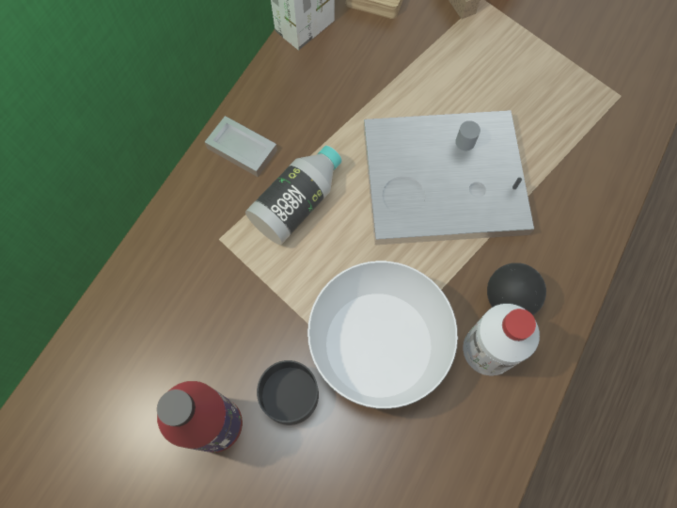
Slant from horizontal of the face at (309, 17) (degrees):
90°
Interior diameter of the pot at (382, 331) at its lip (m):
0.158 meters
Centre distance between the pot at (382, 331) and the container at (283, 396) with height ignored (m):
0.119 meters
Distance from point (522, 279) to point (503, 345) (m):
0.099 meters
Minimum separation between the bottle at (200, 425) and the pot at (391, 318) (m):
0.097 meters
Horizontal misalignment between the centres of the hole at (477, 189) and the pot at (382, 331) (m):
0.232 meters
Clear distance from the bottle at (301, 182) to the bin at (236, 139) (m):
0.037 meters
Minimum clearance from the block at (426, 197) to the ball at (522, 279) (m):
0.049 meters
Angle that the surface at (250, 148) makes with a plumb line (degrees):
90°
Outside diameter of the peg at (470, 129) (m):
0.026 meters
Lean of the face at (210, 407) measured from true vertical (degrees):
26°
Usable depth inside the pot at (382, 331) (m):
0.067 meters
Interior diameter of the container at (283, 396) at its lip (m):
0.063 meters
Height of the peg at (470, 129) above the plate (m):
0.030 meters
